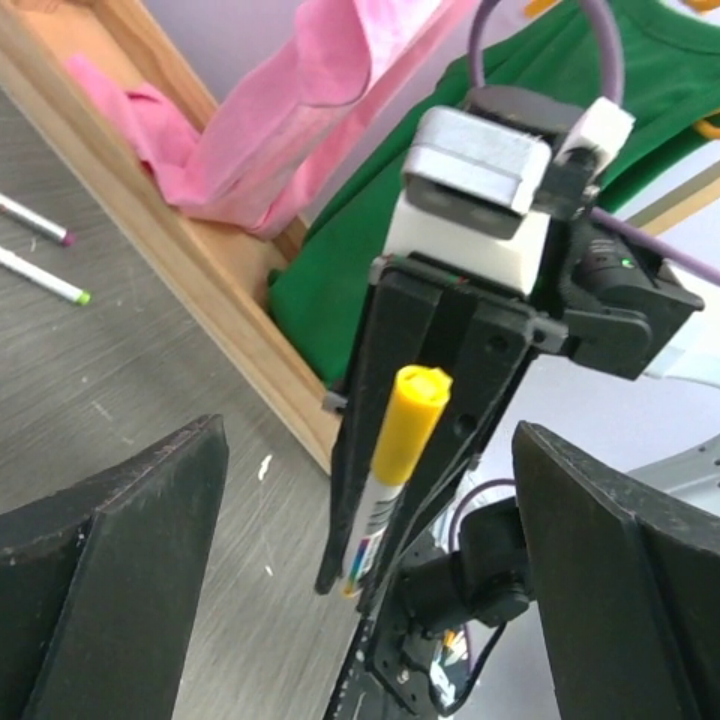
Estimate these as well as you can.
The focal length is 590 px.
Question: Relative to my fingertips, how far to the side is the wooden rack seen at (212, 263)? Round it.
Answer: Left: 14 centimeters

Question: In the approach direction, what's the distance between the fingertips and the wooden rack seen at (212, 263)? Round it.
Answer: 31 centimeters

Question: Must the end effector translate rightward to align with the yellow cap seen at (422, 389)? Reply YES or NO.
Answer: YES

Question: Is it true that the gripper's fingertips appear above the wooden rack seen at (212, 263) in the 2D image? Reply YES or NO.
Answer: NO

